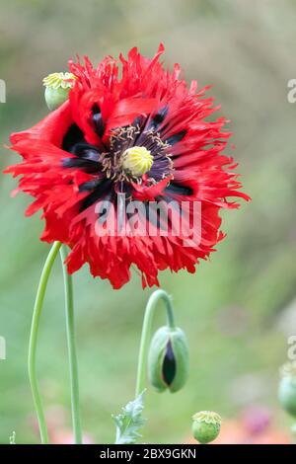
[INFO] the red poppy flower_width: 9.9 cm
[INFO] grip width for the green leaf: 1.3 cm
